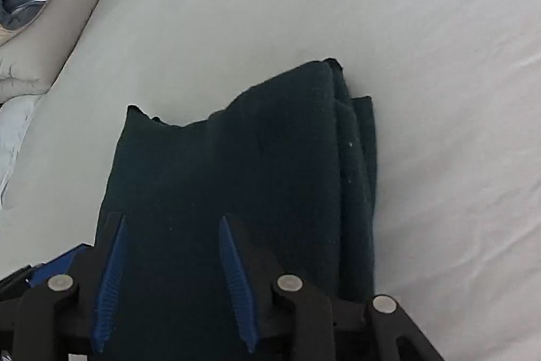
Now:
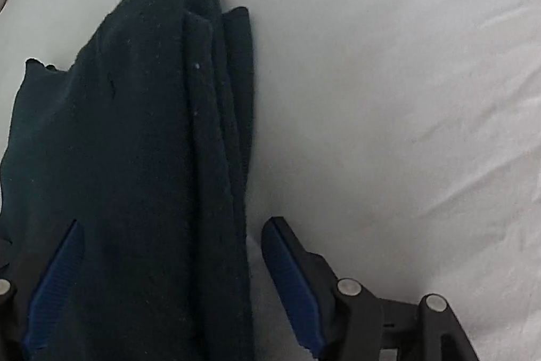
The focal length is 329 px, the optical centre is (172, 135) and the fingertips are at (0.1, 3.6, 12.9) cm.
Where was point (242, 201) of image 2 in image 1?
[373, 255]
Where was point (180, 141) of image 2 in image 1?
[335, 202]
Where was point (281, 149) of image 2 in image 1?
[397, 212]
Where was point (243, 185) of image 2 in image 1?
[372, 241]
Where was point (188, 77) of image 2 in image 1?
[342, 152]
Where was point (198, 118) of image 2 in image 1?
[350, 185]
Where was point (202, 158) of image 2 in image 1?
[351, 219]
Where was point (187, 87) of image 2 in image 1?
[341, 160]
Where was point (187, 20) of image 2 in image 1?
[337, 106]
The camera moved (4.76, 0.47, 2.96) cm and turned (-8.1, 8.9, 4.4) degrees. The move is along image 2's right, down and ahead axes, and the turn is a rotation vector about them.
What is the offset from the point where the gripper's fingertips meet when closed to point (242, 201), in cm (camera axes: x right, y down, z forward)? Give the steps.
Same point in image 1: (373, 255)
Lens distortion: too large to triangulate
Depth ~ 11.2 cm
Right of the camera = (x - centre x) * depth / focal length = (242 - 172) * 11.2 / 329 = 2.4 cm
Down from the camera = (y - centre y) * depth / focal length = (201 - 135) * 11.2 / 329 = 2.2 cm
From the fingertips = (right, down, depth) - fingertips = (2.4, 2.2, 11.2) - (0.1, 3.6, 12.9) = (2.3, -1.4, -1.7) cm
If I closed now, would that point be between the fingertips? maybe
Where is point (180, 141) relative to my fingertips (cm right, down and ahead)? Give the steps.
Same point in image 1: (335, 202)
Lens distortion: too large to triangulate
Depth ~ 11.8 cm
Right of the camera = (x - centre x) * depth / focal length = (180 - 172) * 11.8 / 329 = 0.3 cm
Down from the camera = (y - centre y) * depth / focal length = (141 - 135) * 11.8 / 329 = 0.2 cm
From the fingertips = (right, down, depth) - fingertips = (0.3, 0.2, 11.8) - (0.1, 3.6, 12.9) = (0.2, -3.4, -1.1) cm
If I closed now, would that point be between the fingertips? no
